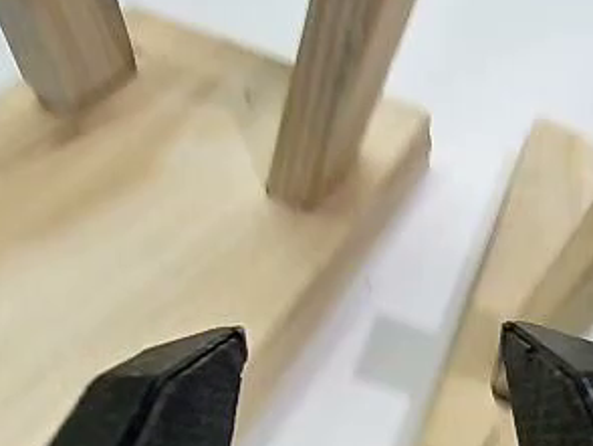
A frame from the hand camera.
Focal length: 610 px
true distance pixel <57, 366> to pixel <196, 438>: 9.5 cm
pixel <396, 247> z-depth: 22.4 cm
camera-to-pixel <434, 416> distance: 16.2 cm
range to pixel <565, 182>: 22.4 cm
